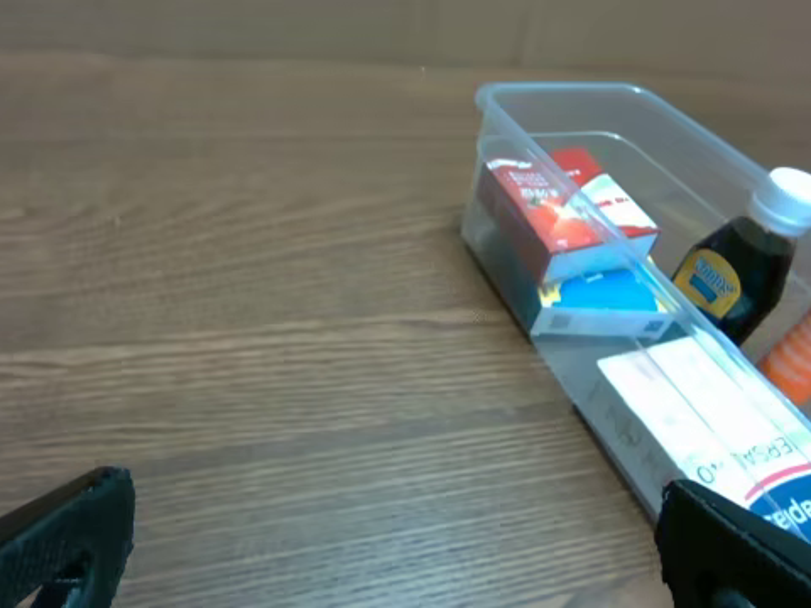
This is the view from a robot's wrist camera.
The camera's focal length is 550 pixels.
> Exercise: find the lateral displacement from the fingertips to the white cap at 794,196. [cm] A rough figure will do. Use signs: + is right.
+18
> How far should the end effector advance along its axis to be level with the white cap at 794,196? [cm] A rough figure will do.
18
